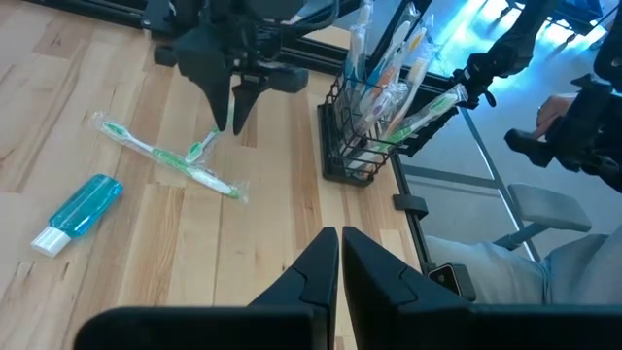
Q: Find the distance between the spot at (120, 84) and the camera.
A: 437 millimetres from the camera.
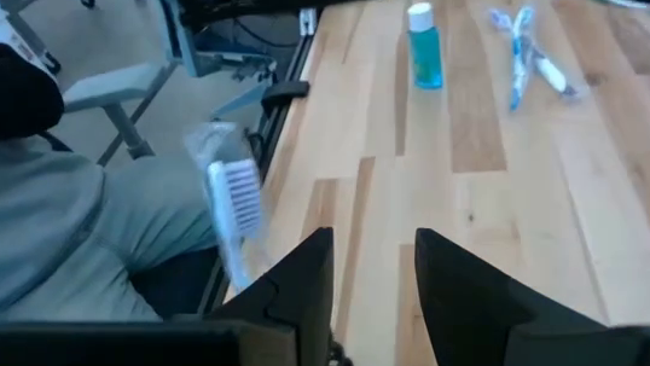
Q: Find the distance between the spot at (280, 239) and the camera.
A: 350 millimetres from the camera.
